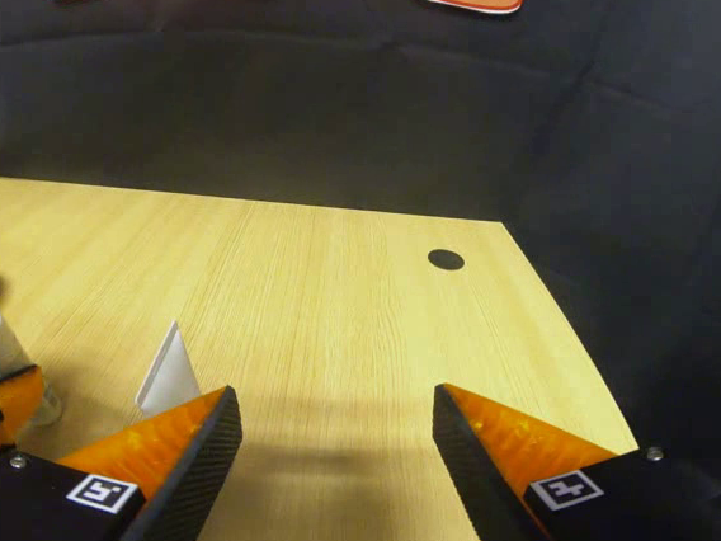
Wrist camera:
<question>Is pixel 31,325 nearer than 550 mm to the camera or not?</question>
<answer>Yes.</answer>
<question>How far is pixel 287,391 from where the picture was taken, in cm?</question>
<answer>About 35.3 cm.</answer>
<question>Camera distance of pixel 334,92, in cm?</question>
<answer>About 49.8 cm.</answer>
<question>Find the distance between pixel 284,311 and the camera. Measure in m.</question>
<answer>About 0.443 m.</answer>
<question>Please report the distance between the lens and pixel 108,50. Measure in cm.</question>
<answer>About 41.3 cm.</answer>
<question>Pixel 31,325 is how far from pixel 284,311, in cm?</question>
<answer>About 30.0 cm.</answer>
